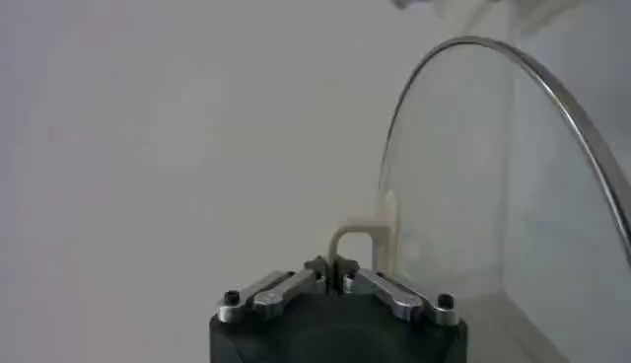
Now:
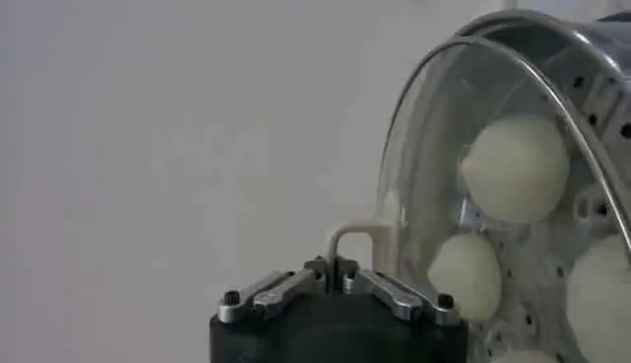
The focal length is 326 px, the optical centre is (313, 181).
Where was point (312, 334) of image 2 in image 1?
on the gripper
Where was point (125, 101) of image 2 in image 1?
out of view
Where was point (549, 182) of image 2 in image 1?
out of view
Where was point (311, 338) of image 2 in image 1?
on the gripper
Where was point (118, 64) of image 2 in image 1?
out of view
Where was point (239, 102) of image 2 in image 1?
out of view
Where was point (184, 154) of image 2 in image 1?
out of view
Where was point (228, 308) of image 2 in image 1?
on the gripper
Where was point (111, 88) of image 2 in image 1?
out of view
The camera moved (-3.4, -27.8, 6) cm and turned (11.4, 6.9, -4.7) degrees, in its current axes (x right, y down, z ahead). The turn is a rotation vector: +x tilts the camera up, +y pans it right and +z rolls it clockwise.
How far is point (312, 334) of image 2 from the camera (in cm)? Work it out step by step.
Same point in image 1: it moves with the camera, so can't triangulate
Depth by eye ≈ 11.1 cm
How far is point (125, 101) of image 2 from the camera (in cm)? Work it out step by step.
Same point in image 1: out of view, so can't triangulate
Depth by eye ≈ 48.4 cm
